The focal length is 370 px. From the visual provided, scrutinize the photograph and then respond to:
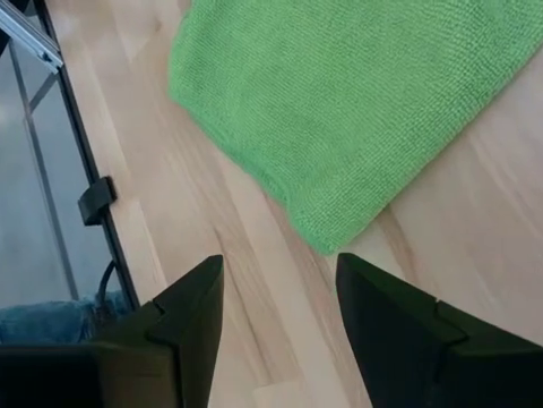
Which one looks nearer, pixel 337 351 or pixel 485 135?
pixel 485 135

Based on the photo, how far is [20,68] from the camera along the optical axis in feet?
7.021

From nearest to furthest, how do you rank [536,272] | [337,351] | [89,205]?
[536,272]
[337,351]
[89,205]

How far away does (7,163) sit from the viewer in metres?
2.287

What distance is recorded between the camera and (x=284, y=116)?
0.232m

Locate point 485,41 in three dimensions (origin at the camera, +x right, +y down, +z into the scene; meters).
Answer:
(0.098, -0.075, 0.176)

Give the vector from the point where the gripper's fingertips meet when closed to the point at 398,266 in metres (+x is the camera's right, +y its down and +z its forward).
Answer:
(0.065, 0.014, 0.091)

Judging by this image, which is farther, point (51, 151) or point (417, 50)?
point (51, 151)

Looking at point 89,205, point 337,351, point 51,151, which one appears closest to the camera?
point 337,351

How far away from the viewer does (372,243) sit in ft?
0.678

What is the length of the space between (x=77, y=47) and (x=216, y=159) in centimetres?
22.0

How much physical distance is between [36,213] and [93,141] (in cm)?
214.3

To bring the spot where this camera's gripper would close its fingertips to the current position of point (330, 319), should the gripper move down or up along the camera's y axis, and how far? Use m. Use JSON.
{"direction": "down", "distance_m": 0.049}

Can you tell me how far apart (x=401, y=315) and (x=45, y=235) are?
2392 millimetres

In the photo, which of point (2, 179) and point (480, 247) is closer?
point (480, 247)

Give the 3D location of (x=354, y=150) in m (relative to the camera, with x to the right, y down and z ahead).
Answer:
(0.046, -0.030, 0.209)

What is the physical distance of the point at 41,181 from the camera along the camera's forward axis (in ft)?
6.728

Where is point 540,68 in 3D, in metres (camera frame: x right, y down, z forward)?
(0.116, -0.058, 0.166)

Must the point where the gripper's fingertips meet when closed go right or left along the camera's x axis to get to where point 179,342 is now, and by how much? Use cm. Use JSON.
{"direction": "left", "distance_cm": 1.7}

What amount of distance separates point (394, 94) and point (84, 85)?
0.301 metres

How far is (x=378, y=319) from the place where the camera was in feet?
0.264

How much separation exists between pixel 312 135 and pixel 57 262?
2196 millimetres

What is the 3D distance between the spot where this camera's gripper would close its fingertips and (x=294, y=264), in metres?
0.126

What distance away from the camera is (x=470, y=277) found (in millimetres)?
183

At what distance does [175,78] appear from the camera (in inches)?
10.76

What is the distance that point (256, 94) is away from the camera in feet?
0.796

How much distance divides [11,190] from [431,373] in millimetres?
2800
